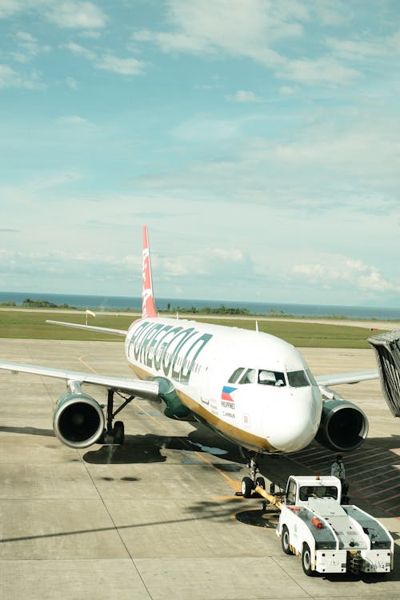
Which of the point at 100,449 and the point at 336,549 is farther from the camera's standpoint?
the point at 100,449

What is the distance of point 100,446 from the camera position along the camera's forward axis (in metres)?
23.2

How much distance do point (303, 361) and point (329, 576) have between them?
607 centimetres

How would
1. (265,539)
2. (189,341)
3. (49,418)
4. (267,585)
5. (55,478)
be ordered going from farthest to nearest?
(49,418) → (189,341) → (55,478) → (265,539) → (267,585)

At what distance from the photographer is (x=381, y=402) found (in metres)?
37.1

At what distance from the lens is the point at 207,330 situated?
75.2 feet

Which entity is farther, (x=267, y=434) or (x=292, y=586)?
(x=267, y=434)

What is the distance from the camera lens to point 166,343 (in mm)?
24844

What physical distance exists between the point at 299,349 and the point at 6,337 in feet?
107

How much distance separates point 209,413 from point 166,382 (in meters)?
4.45

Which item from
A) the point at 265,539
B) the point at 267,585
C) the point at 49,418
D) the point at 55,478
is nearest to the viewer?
the point at 267,585

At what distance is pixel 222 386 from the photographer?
57.1ft

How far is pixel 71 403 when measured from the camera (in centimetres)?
1980

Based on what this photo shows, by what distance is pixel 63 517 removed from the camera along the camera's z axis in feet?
50.0

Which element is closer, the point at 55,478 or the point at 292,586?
the point at 292,586

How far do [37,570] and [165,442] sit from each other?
41.1 ft

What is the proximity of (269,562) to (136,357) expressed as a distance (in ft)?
55.8

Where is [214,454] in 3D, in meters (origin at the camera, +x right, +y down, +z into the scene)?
(0.52, 5.70, 22.70)

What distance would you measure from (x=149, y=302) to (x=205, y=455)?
14.2 m

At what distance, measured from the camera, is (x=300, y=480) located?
47.8 feet

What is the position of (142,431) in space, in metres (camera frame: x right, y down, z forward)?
(-2.48, 5.62, 26.22)

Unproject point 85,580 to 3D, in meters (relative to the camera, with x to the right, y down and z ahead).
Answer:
(-2.19, 5.34, 11.69)

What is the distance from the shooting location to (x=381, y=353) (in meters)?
19.5
